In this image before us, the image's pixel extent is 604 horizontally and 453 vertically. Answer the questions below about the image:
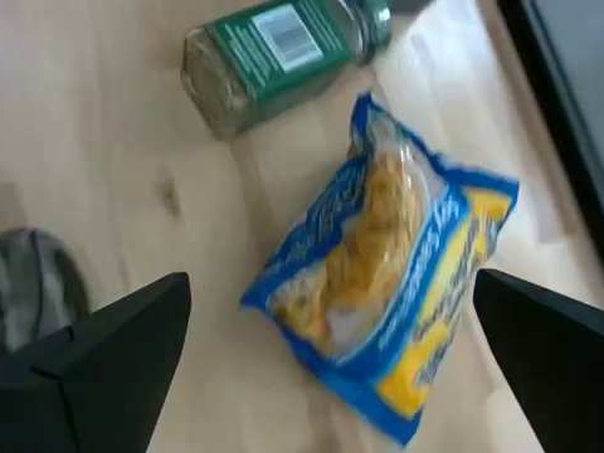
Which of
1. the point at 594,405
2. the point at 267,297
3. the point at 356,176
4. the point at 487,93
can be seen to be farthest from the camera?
the point at 487,93

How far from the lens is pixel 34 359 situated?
63 millimetres

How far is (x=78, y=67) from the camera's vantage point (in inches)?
7.69

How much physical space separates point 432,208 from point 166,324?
12.9cm

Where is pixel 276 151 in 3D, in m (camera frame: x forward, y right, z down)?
(0.223, -0.014, -0.041)

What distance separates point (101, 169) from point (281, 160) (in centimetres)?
8.9

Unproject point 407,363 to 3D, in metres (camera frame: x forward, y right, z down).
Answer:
(0.190, 0.049, 0.063)

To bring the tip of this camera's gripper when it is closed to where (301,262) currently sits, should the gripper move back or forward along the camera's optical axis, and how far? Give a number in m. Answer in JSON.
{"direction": "forward", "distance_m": 0.069}

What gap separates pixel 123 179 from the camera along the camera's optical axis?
0.192 m

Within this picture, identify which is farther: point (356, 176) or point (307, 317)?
point (356, 176)

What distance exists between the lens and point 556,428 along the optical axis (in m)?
0.080

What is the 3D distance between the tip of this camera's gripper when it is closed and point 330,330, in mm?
68

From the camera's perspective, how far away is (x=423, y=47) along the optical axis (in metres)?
0.279

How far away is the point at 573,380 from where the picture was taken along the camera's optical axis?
0.075m

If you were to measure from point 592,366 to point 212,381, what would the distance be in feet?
0.507

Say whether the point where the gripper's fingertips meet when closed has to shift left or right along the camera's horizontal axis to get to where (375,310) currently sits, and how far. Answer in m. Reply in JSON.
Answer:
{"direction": "right", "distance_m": 0.020}

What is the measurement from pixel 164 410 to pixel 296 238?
0.095 meters

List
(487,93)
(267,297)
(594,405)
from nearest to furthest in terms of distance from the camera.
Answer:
(594,405)
(267,297)
(487,93)

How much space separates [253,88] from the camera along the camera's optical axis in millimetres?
178

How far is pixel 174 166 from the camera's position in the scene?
20.1cm

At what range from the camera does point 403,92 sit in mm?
264

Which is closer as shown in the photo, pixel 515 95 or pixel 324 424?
pixel 324 424

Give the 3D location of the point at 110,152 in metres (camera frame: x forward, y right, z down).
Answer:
(0.192, -0.090, -0.035)

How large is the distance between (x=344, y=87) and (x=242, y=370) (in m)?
0.170

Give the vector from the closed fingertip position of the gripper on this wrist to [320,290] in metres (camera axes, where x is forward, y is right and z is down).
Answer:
(0.061, -0.003, 0.009)

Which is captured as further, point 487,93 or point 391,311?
point 487,93

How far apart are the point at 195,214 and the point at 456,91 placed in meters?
0.198
